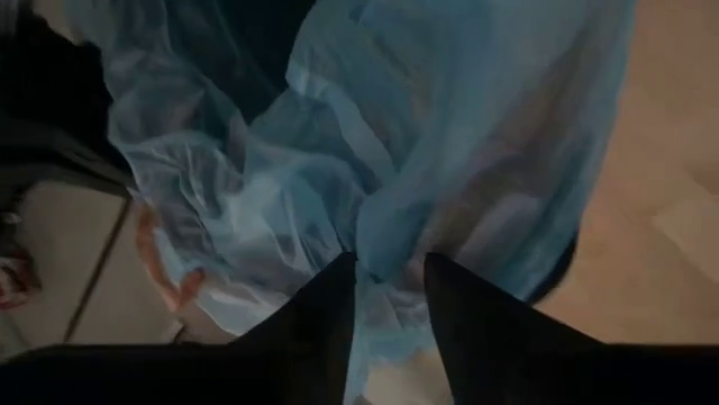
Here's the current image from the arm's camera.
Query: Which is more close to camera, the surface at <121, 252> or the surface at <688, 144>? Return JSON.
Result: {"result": "surface at <688, 144>"}
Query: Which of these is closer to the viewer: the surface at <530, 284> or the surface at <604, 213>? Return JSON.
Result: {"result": "surface at <530, 284>"}
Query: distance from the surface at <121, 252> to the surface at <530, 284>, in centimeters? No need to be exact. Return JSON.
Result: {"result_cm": 277}
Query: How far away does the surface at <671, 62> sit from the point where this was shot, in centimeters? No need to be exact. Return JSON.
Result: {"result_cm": 29}
